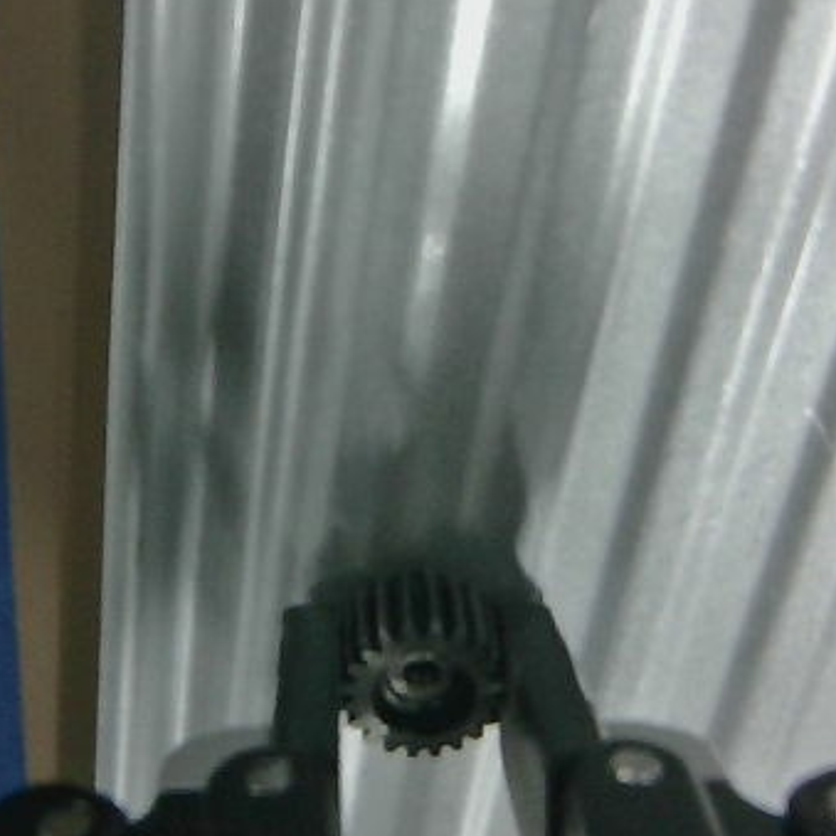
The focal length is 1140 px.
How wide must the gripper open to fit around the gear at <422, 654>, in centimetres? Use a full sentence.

The breadth of the gear at <422, 654> is about 2.0 centimetres.

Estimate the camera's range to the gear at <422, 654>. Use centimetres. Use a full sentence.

Relative to the camera, the gear at <422, 654> sits at a depth of 14.4 centimetres.

